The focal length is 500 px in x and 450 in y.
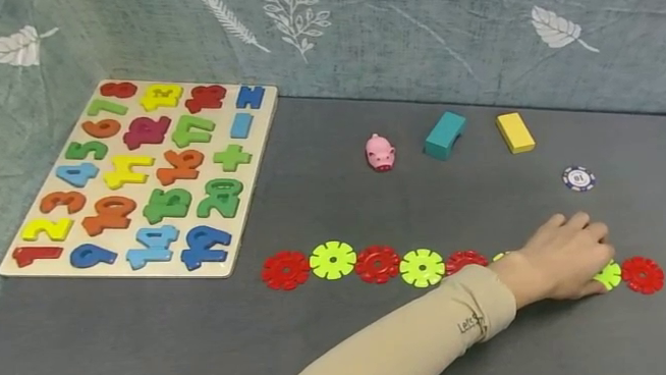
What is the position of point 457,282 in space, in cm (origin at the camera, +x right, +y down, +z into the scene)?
(10.0, 8.6, 39.7)

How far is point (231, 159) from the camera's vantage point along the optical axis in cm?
63.3

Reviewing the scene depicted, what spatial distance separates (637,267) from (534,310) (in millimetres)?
134

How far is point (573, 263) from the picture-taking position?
42.8 cm

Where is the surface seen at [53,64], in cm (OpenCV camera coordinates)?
(-29.2, -14.7, 64.0)

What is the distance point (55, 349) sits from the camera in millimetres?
531

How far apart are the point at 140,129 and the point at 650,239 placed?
0.619 m

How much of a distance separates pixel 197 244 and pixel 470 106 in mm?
388

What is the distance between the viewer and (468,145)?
0.627 metres

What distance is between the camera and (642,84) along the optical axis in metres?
0.598

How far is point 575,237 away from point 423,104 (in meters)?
0.310

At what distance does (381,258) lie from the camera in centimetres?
54.6

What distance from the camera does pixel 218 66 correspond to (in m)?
0.689

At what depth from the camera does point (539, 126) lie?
633 mm

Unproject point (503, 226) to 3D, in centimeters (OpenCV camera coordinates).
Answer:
(19.4, 5.0, 55.1)

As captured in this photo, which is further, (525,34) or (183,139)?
(183,139)

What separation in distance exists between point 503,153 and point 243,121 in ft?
1.067

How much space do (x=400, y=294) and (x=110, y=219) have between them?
31.7 cm

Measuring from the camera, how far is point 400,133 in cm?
64.4
